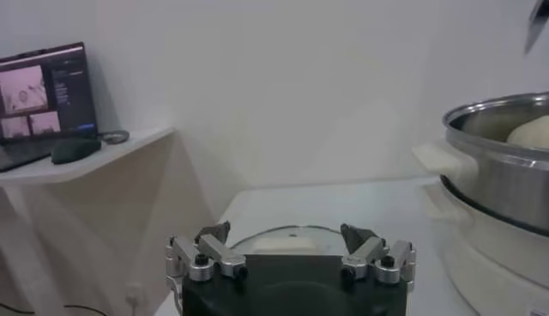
**Question:** For this image, determine the depth of the point at column 40, row 160.
**Answer:** ~0.633 m

**Question:** For this image, determine the depth of the point at column 78, row 38.
**Answer:** ~0.808 m

**Question:** For this image, determine the depth of the point at column 99, row 163.
**Answer:** ~0.566 m

**Question:** For this image, determine the depth of the point at column 306, row 264.
**Answer:** ~0.158 m

**Question:** For this image, determine the depth of the point at column 106, row 243.
**Answer:** ~1.028 m

